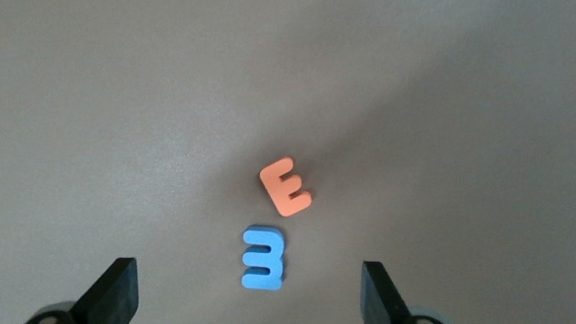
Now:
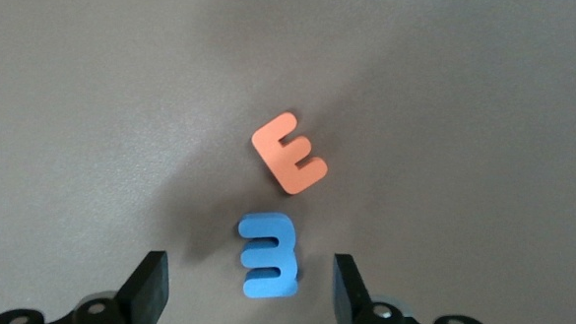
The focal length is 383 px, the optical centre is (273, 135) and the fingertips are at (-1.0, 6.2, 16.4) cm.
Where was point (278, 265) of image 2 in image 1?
[268, 266]
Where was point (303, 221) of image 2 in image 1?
[291, 236]
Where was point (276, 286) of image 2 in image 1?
[265, 281]
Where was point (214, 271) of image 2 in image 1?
[222, 265]
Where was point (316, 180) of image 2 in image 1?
[302, 208]
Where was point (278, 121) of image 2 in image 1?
[280, 163]
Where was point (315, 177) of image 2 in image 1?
[302, 206]
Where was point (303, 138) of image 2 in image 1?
[297, 177]
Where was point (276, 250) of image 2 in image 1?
[268, 255]
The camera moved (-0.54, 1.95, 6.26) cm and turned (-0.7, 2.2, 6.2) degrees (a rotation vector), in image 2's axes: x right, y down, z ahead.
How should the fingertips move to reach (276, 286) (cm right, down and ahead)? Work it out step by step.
In image 1: (265, 281)
Lens distortion: small
With the camera's turn undone = (265, 281) rotated by (0.7, -2.2, -6.2) degrees = (266, 277)
Parallax in x = 266 − 276 = -10 px
Pixels from centre = 266 − 273 = -7 px
Depth = (focal length × move right − pixels from centre × move ahead) / parallax = (383 × (-0.54) − (-7) × 6.26) / (-10) = (-206.82 − (-43.82)) / (-10) = -163 / (-10) = 16.3 cm
Right of the camera = (x − centre x) × depth / focal length = (276 − 273) × 16.3 / 383 = 0.1 cm
Down from the camera = (y − centre y) × depth / focal length = (286 − 135) × 16.3 / 383 = 6.4 cm
Offset = (right, down, depth) − fingertips = (0.1, 6.4, 16.3) − (-1.0, 6.2, 16.4) = (1.1, 0.2, -0.1) cm
Between the fingers? yes
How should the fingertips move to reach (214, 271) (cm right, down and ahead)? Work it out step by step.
In image 1: (222, 265)
Lens distortion: small
With the camera's turn undone = (222, 265) rotated by (0.7, -2.2, -6.2) degrees = (221, 266)
Parallax in x = 221 − 214 = 7 px, too small to triangulate
Depth by eye ≈ 17.5 cm
Right of the camera = (x − centre x) × depth / focal length = (214 − 273) × 17.5 / 383 = -2.7 cm
Down from the camera = (y − centre y) × depth / focal length = (271 − 135) × 17.5 / 383 = 6.2 cm
Offset = (right, down, depth) − fingertips = (-2.7, 6.2, 17.5) − (-1.0, 6.2, 16.4) = (-1.7, 0.0, 1.1) cm
Between the fingers? maybe
